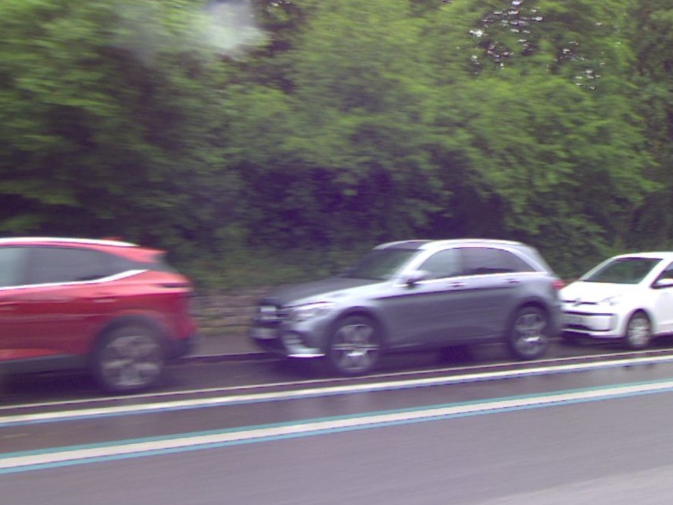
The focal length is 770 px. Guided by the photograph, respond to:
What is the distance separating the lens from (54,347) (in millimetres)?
7996

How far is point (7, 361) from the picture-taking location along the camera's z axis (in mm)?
7843

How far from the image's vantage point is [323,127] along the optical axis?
12197 millimetres

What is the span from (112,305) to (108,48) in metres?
3.90

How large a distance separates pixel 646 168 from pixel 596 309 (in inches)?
336

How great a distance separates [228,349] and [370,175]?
211 inches

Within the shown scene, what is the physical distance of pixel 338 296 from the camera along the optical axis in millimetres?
9303

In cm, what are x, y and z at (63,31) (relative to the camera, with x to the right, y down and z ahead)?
(-364, -284, 1035)

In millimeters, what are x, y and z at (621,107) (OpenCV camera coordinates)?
(6877, -3362, 18230)

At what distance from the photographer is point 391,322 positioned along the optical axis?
9.62 meters

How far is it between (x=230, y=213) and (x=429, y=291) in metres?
6.20

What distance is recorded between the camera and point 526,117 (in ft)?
50.5

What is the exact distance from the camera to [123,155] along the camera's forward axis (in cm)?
1179

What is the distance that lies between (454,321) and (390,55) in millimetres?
4683

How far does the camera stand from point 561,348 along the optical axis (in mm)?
10975

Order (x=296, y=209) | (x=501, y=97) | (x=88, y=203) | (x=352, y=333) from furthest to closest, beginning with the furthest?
(x=296, y=209) → (x=501, y=97) → (x=88, y=203) → (x=352, y=333)

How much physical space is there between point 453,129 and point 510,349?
4445mm

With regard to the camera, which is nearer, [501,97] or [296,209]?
[501,97]

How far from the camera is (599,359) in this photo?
1178 centimetres

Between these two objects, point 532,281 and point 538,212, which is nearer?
point 532,281

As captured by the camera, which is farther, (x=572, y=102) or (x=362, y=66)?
(x=572, y=102)

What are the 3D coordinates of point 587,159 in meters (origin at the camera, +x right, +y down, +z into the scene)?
(5.20, -1.85, 15.70)

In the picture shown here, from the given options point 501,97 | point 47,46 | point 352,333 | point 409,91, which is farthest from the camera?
point 501,97
